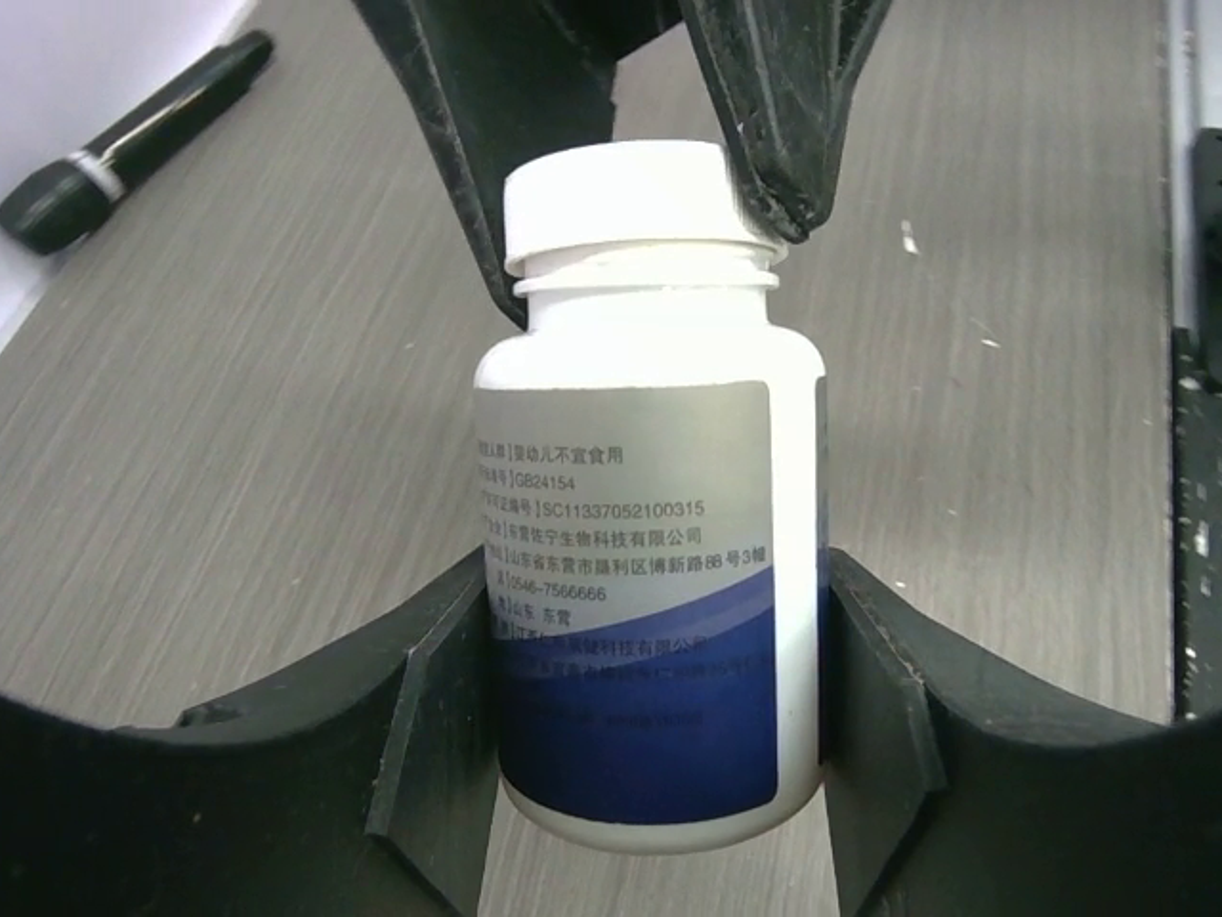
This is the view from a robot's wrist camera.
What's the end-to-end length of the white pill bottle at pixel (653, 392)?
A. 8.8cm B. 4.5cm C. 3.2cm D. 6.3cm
A. 8.8cm
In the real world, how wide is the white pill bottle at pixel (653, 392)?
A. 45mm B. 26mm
A. 45mm
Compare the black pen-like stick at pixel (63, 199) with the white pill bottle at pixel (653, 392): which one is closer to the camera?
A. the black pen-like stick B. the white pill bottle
B. the white pill bottle
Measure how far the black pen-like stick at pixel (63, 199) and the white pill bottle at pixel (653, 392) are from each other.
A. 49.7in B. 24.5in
B. 24.5in
